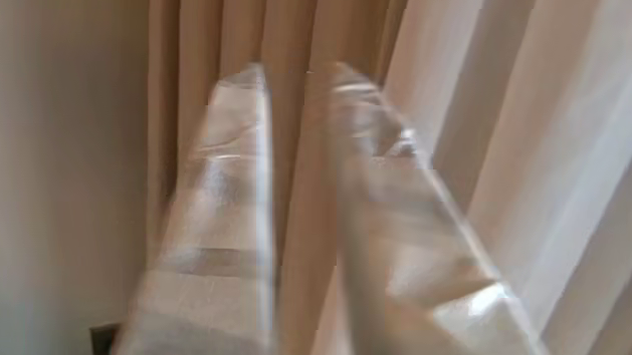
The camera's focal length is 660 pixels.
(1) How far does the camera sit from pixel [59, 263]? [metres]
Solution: 1.049 metres
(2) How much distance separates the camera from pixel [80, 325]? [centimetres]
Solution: 116.1 centimetres
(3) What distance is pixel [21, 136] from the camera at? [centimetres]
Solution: 87.2 centimetres
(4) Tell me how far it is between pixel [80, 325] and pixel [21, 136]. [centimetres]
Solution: 43.5 centimetres
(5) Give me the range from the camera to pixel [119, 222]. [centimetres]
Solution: 103.9 centimetres
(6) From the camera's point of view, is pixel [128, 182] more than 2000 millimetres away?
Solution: no
